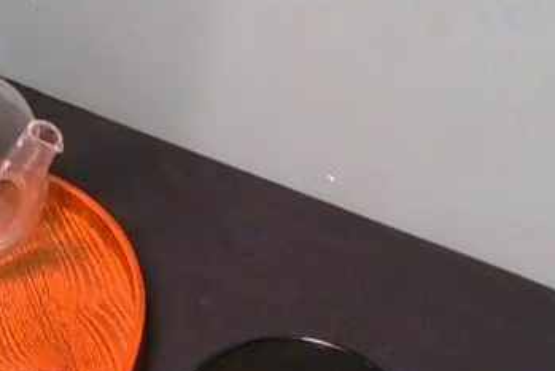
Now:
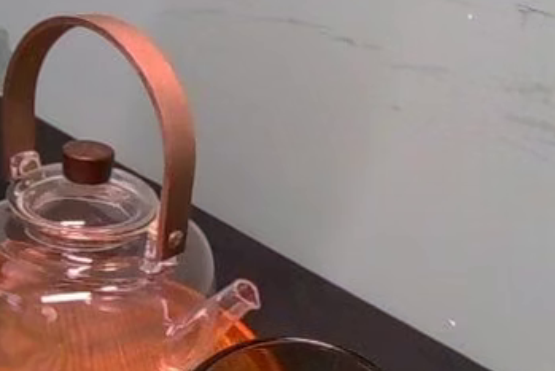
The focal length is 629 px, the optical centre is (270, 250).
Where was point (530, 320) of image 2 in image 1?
[405, 159]
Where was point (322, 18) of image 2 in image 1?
out of view
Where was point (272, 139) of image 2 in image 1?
[122, 7]
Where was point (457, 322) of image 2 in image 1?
[334, 176]
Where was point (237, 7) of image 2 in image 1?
out of view
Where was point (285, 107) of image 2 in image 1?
out of view
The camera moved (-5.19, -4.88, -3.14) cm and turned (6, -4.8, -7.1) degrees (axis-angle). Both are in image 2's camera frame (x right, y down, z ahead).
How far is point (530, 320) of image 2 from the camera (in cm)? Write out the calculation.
In image 1: (405, 159)
Lens distortion: small
With the camera's turn undone = (405, 159) rotated by (-6, 4.8, 7.1) degrees = (466, 245)
Disparity in y = 245 - 320 = -75 px
Pixels from centre = 245 - 250 = -5 px
Depth = (focal length · move down - pixels from centre · move ahead) / disparity = (629 · (-4.88) - (-5) · (-3.14)) / (-75) = (-3069.52 - 15.7) / (-75) = -3085.22 / (-75) = 41.1 cm
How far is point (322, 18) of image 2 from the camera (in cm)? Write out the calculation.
In image 1: out of view, so can't triangulate
Depth ≈ 46.0 cm
